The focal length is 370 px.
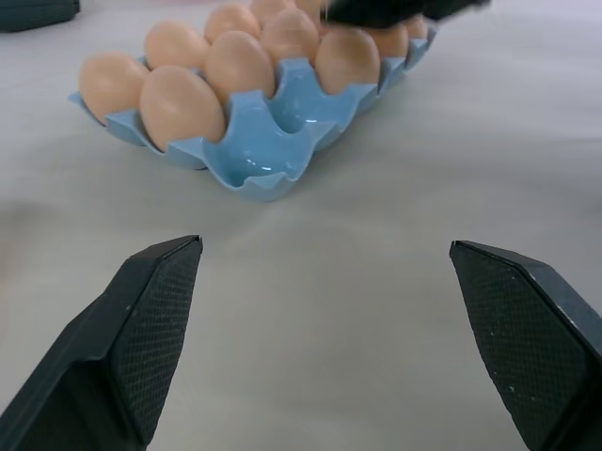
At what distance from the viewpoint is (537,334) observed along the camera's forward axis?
67mm

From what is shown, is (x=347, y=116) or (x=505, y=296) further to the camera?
(x=347, y=116)

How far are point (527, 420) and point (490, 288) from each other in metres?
0.027

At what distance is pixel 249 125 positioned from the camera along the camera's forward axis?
19.1cm

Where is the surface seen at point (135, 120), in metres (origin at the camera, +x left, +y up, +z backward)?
(0.083, 0.054, -0.185)

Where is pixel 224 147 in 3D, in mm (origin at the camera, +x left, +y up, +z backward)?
(39, 40, -188)

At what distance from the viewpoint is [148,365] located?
67 mm

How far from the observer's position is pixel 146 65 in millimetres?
224

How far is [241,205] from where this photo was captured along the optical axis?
203 mm

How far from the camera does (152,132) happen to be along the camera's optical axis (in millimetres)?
184

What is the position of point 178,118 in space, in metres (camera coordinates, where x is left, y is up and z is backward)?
(0.060, 0.053, -0.180)

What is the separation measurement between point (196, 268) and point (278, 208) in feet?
0.351

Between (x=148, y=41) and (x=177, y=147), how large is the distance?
0.090 m

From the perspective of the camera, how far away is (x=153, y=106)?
18.0 centimetres

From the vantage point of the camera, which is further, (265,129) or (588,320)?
(265,129)

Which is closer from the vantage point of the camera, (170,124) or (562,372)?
(562,372)

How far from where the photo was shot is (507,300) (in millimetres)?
76

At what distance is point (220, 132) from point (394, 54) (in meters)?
0.123

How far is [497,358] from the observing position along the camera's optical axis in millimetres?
79

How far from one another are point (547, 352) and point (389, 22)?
0.155 m

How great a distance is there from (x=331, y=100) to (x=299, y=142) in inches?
1.82
